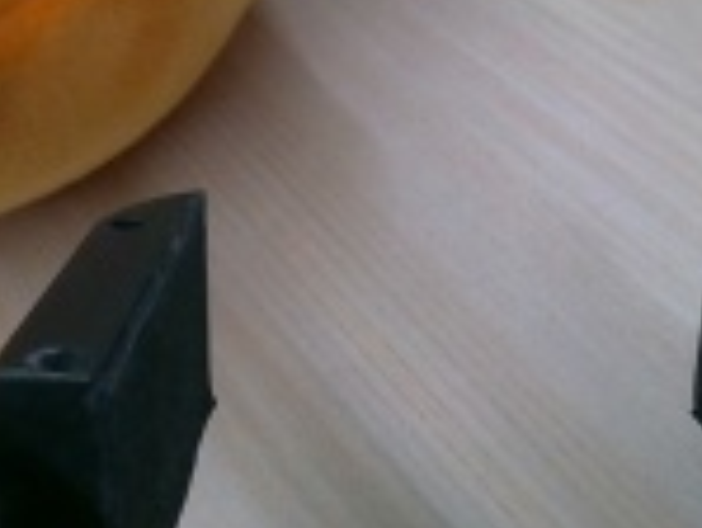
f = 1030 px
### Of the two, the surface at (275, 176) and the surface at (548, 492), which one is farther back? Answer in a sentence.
The surface at (275, 176) is further.

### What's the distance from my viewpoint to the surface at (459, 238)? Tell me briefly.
Close to 16.8 centimeters.

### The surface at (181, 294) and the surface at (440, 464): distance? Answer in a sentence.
It's about 6.9 centimeters.

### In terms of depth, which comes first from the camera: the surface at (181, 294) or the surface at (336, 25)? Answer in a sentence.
It looks like the surface at (181, 294) is nearer.

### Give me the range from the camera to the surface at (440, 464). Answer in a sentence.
The camera is 15.0 centimeters from the surface at (440, 464).

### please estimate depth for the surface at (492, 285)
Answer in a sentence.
It's roughly 16.3 centimeters from the lens.

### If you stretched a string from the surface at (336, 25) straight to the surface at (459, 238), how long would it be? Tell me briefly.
Roughly 5.2 centimeters in a straight line.

